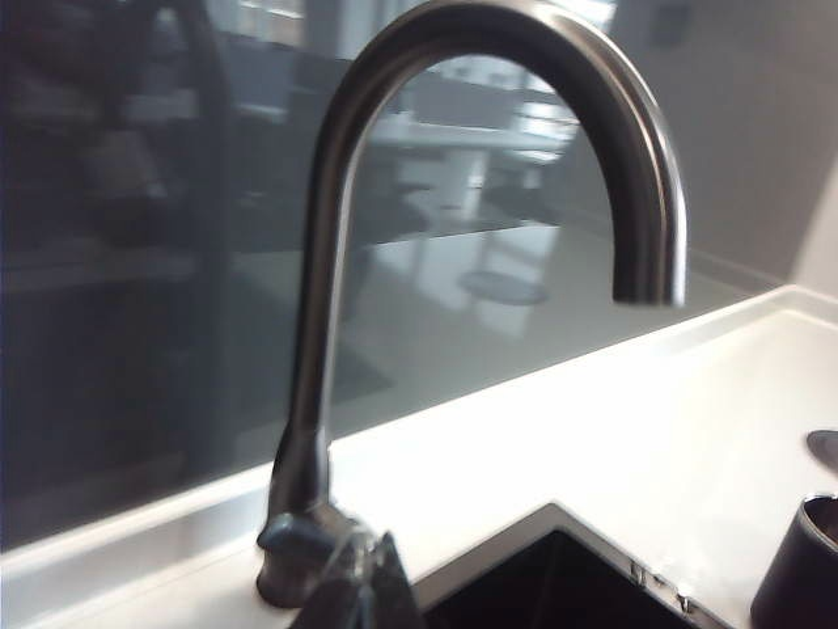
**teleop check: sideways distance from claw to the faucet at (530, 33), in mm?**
Roughly 43 mm right for the faucet at (530, 33).

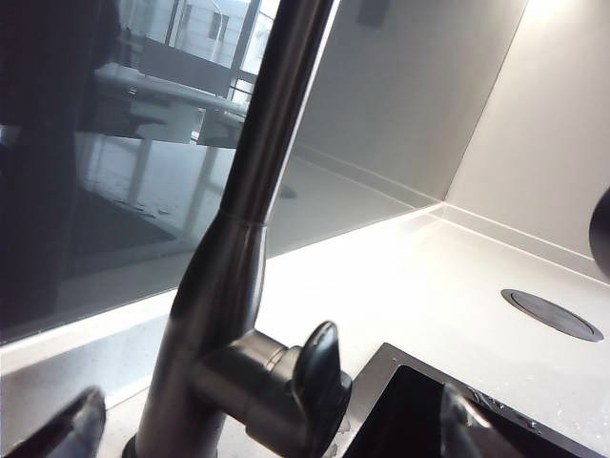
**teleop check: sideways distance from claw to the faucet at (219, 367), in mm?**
Roughly 33 mm left for the faucet at (219, 367).

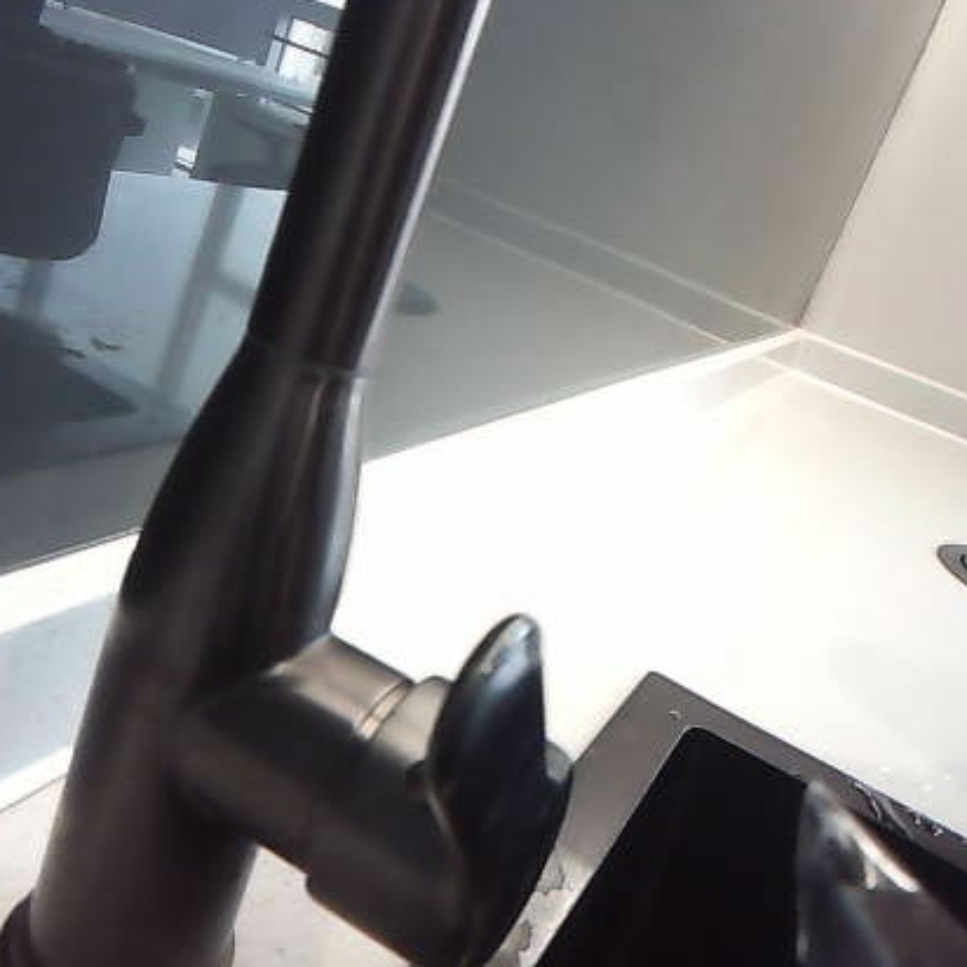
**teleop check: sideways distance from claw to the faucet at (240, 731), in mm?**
Roughly 35 mm left for the faucet at (240, 731).

